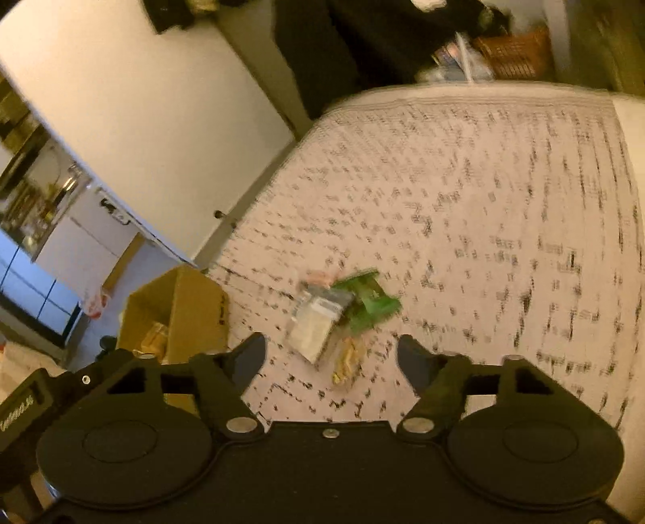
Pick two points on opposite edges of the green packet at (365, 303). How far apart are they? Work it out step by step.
Physical size ~ 5.3 cm
Opposite edges: (349, 276), (377, 323)
Size in pixels = sqrt((377 - 349)**2 + (323 - 276)**2) = 55 px
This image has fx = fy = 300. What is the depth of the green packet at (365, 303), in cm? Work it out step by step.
Depth = focal length * physical size / size in pixels = 300 * 5.3 / 55 = 28.9 cm
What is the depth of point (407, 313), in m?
0.265
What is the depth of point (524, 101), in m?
0.328
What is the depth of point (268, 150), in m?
1.483
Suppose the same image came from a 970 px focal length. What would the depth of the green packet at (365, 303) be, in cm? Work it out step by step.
Depth = focal length * physical size / size in pixels = 970 * 5.3 / 55 = 93.5 cm
